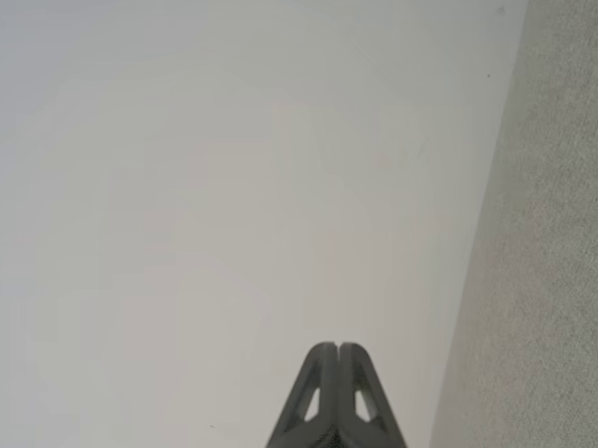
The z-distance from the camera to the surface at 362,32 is 57 cm.
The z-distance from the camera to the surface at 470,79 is 58 cm.
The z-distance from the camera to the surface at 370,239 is 59 cm.
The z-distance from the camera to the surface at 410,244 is 62 cm.
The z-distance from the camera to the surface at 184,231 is 57 cm.
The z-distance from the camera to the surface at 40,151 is 54 cm.
